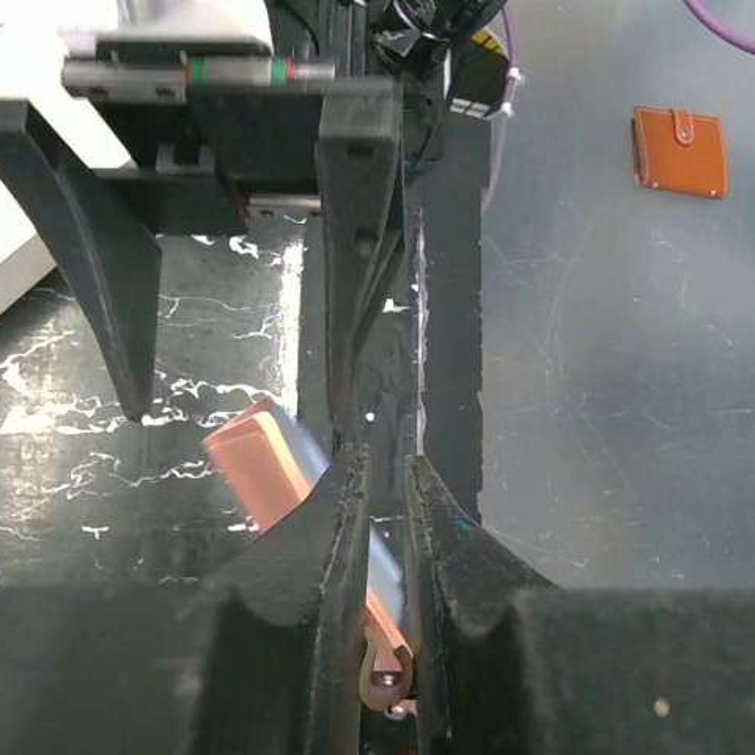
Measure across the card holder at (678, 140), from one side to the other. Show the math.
Actual size ≈ 8.2 cm
Opposite edges: (677, 192), (682, 110)
Apparent size = √((682 − 677)² + (192 − 110)²) = 82 px
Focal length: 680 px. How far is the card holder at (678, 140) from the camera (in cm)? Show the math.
Depth = focal length × actual size ÷ apparent size = 680 × 8.2 ÷ 82 = 68.0 cm
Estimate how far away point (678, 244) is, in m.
0.658
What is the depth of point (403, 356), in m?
0.544
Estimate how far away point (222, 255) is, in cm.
50.5
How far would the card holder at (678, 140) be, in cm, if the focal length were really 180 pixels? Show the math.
Depth = focal length × actual size ÷ apparent size = 180 × 8.2 ÷ 82 = 18.0 cm
